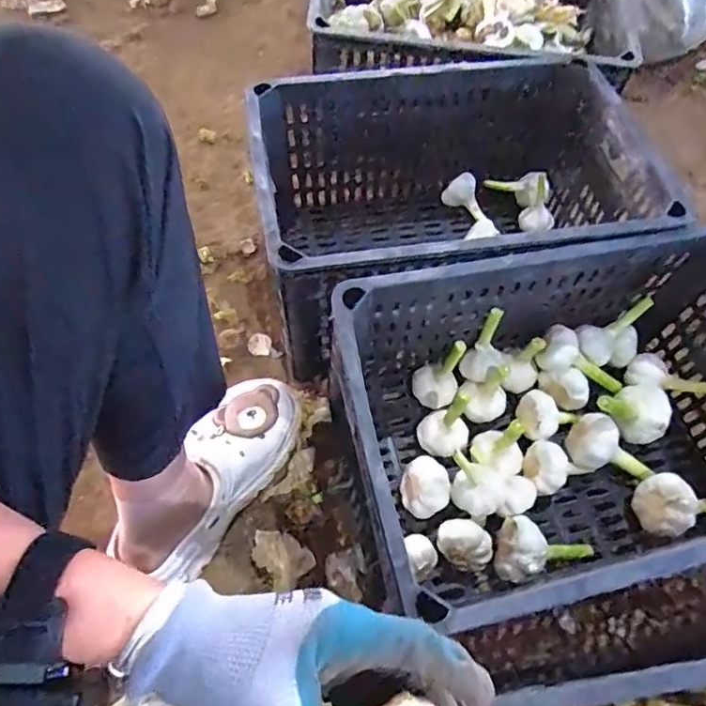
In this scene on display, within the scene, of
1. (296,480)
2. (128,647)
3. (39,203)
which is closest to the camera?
(128,647)

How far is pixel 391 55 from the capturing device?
2.448 ft

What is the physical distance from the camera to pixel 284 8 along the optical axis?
44.76 inches

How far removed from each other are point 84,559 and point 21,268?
156mm

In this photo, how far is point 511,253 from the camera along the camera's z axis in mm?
534

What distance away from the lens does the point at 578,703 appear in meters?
0.356

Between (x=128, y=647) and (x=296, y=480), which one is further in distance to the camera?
(x=296, y=480)

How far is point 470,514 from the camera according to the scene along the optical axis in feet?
1.871

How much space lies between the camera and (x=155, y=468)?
0.452 m

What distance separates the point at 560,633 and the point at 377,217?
60.3 cm

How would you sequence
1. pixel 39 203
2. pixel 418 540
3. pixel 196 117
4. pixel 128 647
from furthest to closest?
pixel 196 117 → pixel 418 540 → pixel 39 203 → pixel 128 647

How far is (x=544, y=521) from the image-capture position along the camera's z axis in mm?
609

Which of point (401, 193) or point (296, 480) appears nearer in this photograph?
point (296, 480)

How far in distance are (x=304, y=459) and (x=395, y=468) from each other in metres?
0.113

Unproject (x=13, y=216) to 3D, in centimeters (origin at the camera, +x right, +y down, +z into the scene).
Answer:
(-17.4, -7.0, 28.5)

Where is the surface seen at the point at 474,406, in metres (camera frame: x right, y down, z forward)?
(0.143, 0.062, 0.639)

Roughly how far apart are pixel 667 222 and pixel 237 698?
1.880ft

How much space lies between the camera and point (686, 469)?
2.196 feet

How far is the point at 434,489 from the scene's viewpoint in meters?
0.571

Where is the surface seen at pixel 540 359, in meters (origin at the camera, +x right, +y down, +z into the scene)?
(0.220, 0.007, 0.637)

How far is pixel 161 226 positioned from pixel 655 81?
3.753 ft

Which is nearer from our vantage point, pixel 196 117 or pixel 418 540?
pixel 418 540

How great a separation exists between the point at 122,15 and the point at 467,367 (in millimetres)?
1026
